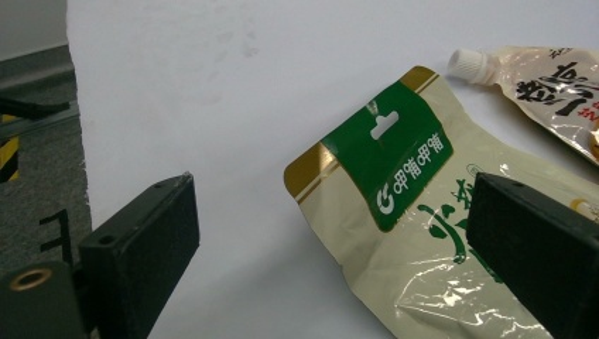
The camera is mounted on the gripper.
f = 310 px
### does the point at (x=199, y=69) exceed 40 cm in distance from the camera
no

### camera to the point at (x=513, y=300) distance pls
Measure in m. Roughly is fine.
approximately 0.13 m

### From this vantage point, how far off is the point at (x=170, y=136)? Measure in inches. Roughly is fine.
approximately 7 in

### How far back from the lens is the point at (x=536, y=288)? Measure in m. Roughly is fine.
approximately 0.07 m

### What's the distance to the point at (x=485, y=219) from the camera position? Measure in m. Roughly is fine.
approximately 0.09 m

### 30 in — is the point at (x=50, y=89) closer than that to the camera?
no

